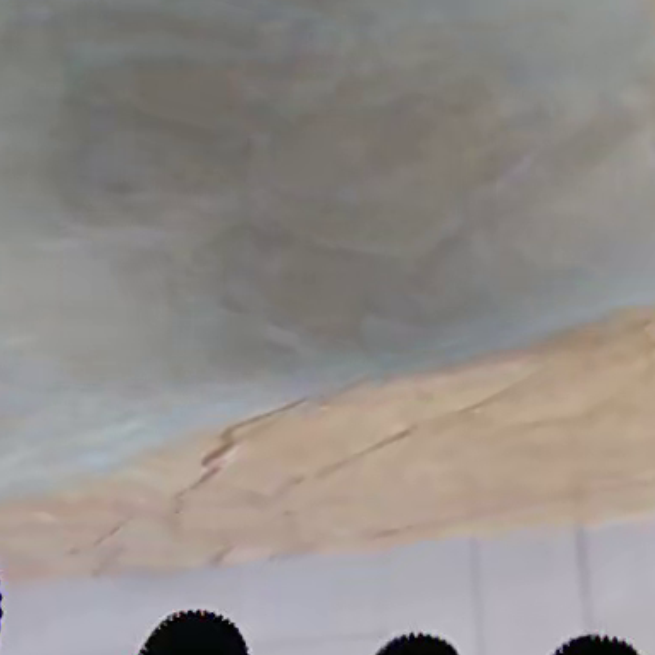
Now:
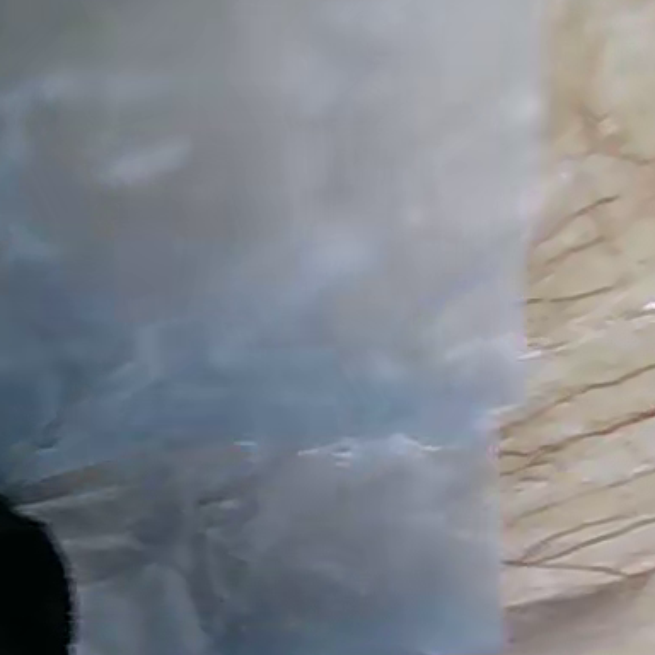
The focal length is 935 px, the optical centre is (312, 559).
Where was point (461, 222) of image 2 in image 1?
[645, 42]
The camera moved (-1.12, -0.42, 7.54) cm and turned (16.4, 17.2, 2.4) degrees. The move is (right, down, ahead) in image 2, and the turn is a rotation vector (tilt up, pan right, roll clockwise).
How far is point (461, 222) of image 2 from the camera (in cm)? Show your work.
Match in image 1: (645, 42)
Lens distortion: small
With the camera's turn undone = (645, 42) rotated by (-16.4, -17.2, -2.4) degrees = (319, 363)
Shift in x = 319 - 461 = -142 px
Pixels from centre = 319 - 312 = 7 px
Depth = (focal length * move right - pixels from centre * move ahead) / shift = (935 * (-1.12) - 7 * 7.54) / (-142) = (-1047.2 - 52.78) / (-142) = -1099.98 / (-142) = 7.7 cm
